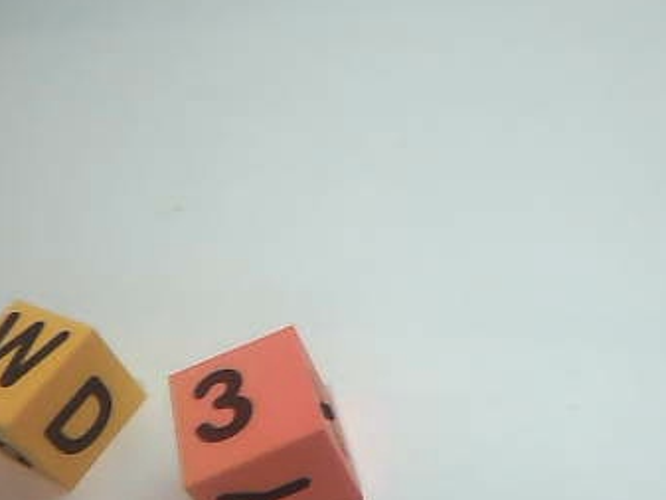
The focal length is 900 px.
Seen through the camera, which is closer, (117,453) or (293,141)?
(117,453)

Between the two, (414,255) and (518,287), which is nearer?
(518,287)

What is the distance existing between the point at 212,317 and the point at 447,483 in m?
0.150

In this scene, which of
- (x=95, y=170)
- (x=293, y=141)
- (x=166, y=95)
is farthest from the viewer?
(x=166, y=95)

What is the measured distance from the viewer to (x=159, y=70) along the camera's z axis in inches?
23.94

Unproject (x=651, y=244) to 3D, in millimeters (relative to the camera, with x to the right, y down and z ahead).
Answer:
(135, -3, 374)

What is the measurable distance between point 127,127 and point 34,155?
0.203ft

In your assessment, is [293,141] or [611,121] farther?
[293,141]

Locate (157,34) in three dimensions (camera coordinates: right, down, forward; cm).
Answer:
(-12.3, -15.2, 64.4)

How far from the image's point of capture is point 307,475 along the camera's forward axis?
12.27 inches

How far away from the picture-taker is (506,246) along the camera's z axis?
39.9 cm

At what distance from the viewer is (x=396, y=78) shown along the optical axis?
516 mm

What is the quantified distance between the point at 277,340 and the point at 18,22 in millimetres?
502

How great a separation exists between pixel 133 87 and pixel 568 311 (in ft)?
1.163

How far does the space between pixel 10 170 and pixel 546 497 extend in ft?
1.325

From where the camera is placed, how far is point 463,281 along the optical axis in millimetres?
392

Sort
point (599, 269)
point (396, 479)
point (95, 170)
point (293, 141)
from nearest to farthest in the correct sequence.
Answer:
point (396, 479) < point (599, 269) < point (293, 141) < point (95, 170)

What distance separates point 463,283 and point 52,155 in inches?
11.87

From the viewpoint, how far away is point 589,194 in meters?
0.404

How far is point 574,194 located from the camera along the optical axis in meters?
0.408

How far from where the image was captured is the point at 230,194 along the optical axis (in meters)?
0.487

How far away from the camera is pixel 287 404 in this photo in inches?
12.22

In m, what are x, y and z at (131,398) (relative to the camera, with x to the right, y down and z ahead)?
(-0.087, 0.064, 0.395)
